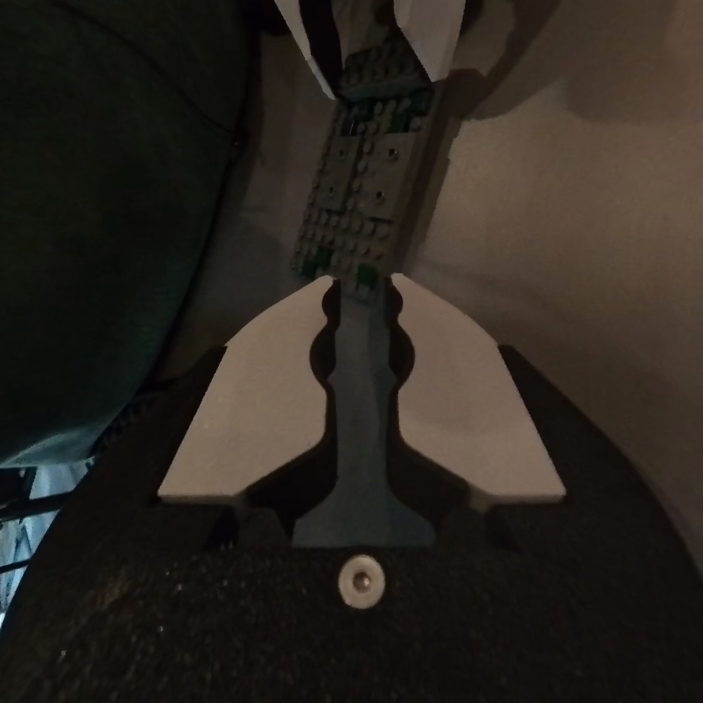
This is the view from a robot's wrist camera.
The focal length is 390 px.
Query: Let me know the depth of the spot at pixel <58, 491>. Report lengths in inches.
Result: 97.3 inches.
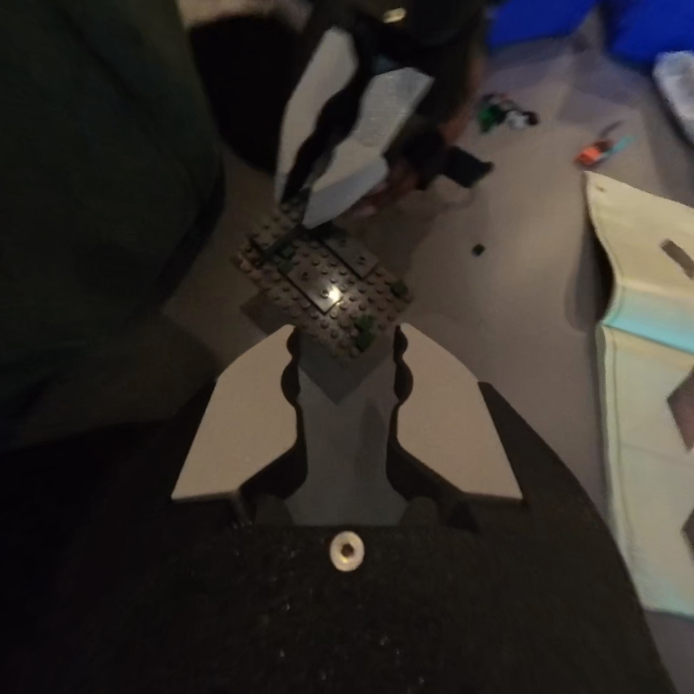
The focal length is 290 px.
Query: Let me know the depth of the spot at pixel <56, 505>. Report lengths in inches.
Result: 5.6 inches.
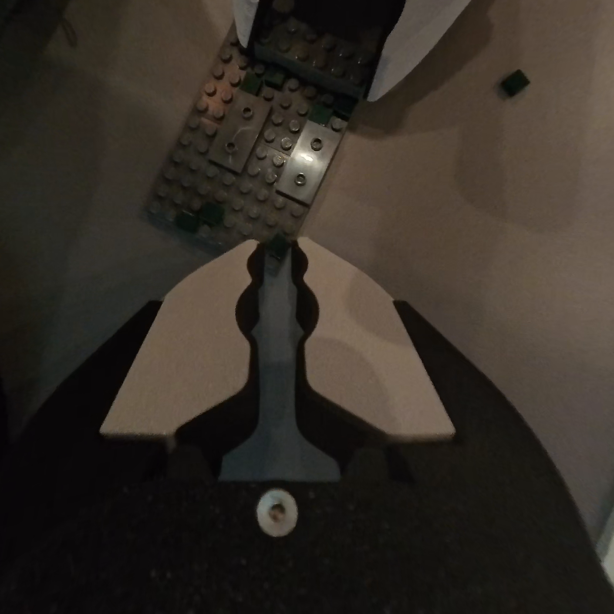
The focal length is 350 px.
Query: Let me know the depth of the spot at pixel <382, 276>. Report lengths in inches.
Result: 6.2 inches.
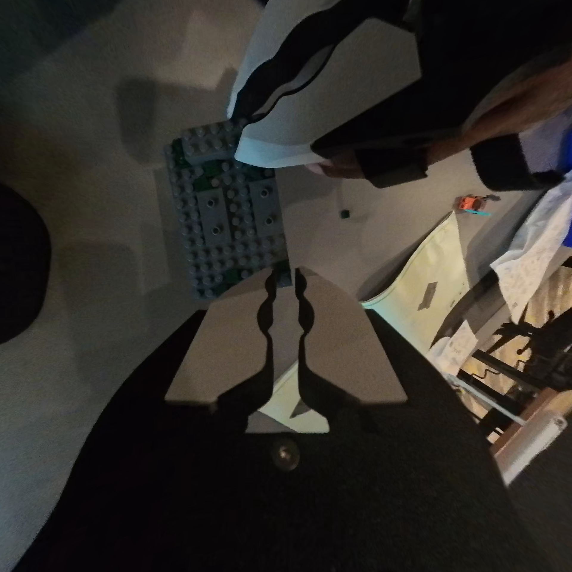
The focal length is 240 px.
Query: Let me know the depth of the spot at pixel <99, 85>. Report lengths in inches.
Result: 6.1 inches.
